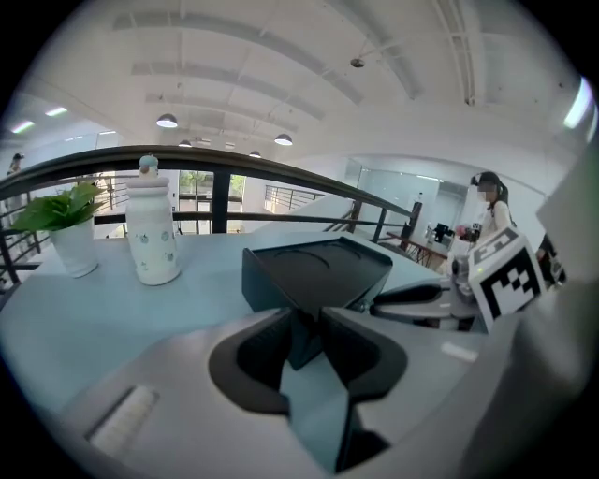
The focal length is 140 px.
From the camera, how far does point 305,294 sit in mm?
144

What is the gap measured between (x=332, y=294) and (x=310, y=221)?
0.658 m

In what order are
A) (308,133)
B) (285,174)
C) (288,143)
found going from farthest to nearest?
(308,133) > (288,143) > (285,174)

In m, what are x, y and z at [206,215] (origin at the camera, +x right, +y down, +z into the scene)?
(-0.380, -0.093, 0.482)

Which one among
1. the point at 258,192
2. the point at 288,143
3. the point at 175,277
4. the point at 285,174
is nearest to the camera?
the point at 175,277

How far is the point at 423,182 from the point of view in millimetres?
3394

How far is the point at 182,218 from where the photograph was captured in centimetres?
43.4

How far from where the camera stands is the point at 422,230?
11.799 feet

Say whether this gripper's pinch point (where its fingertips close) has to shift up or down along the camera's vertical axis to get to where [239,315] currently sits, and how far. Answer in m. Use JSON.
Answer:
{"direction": "down", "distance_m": 0.055}

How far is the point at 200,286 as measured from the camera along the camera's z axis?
203 mm

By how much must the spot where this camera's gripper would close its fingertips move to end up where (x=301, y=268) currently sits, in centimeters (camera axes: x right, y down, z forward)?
(-1.1, -1.2, 8.4)

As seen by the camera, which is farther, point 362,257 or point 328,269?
point 362,257

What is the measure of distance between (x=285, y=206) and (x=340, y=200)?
356.7 centimetres

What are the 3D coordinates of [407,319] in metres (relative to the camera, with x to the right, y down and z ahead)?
(0.116, 0.090, 0.125)

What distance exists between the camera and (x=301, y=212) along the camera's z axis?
247.1cm

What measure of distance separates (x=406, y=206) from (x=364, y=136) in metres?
2.553

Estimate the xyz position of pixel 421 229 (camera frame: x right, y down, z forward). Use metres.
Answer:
(3.616, -0.306, 3.612)

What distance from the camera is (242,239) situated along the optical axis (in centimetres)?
43.4

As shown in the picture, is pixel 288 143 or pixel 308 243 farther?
pixel 288 143

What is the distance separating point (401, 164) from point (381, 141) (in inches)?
50.73

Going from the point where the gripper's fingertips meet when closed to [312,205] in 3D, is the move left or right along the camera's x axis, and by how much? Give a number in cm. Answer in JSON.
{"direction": "right", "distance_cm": 14.0}

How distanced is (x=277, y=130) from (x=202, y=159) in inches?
253.11

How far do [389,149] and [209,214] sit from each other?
3634mm

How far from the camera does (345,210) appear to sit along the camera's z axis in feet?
10.617

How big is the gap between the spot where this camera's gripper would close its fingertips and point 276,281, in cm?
5.6

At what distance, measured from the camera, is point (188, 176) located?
18.070ft
